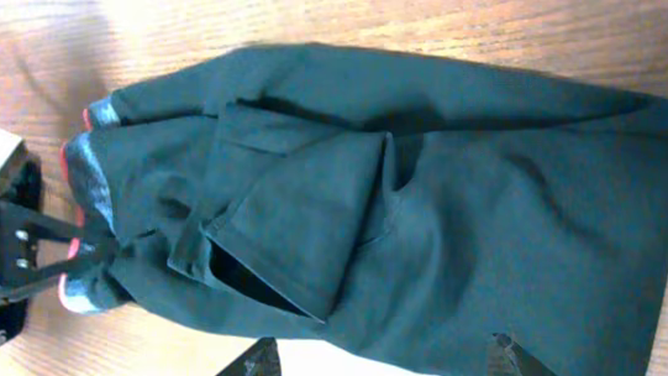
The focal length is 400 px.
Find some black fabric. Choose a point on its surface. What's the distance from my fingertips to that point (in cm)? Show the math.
Where the fingertips would meet: pixel (379, 368), depth ≈ 9.5 cm
Black fabric: pixel (440, 196), depth ≈ 22.2 cm
Ahead = object depth − fingertip depth = 22.2 − 9.5 = 12.7 cm
Right of the fingertips ≈ 3.3 cm
Down from the fingertips ≈ -4.8 cm
Straight-line distance = √(ahead² + right² + down²) = √(12.7² + 3.3² + (-4.8)²) = 14.0 cm
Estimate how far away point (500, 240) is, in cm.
21.4
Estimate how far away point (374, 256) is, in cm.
23.8
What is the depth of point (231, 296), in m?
0.291
